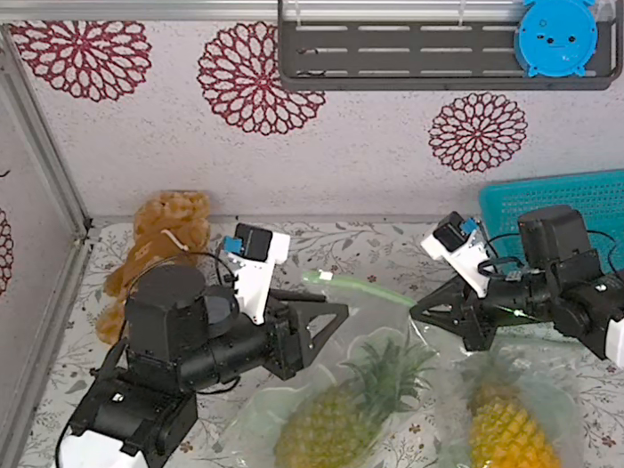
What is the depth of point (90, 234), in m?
1.26
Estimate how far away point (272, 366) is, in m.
0.65
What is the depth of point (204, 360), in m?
0.61
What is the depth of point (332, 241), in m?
1.21
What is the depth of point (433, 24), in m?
0.98
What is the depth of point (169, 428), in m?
0.55
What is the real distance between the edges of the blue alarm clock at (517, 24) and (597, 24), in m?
0.11
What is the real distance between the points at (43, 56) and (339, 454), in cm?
75.6
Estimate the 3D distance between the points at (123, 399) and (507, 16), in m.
0.77
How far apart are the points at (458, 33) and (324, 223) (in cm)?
42.8
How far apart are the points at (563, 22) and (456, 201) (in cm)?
42.7
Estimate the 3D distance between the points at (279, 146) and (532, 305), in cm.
61.2
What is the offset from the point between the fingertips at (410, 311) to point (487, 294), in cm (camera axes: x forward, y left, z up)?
-7.4, -7.9, 2.3
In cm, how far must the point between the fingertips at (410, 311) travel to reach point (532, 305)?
15.3
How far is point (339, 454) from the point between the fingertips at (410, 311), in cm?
19.9
